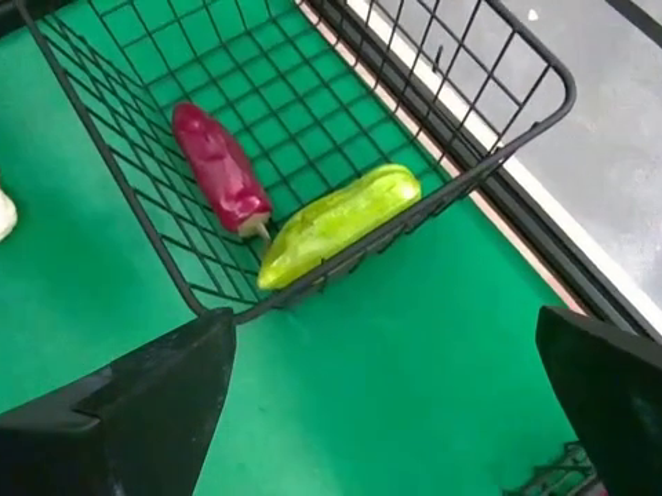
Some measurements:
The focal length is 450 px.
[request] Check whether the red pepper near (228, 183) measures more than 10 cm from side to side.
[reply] nope
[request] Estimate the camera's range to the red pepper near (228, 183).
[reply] 31.6 cm
